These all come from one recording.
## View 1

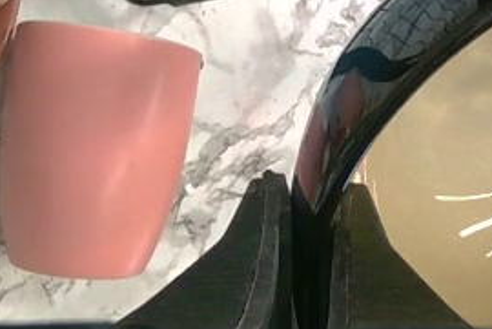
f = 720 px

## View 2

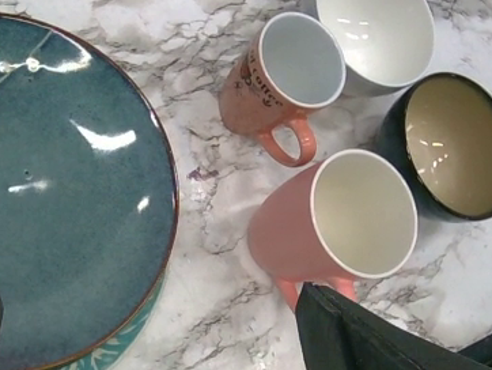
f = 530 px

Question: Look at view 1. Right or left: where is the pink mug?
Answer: left

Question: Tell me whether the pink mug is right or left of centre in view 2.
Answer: right

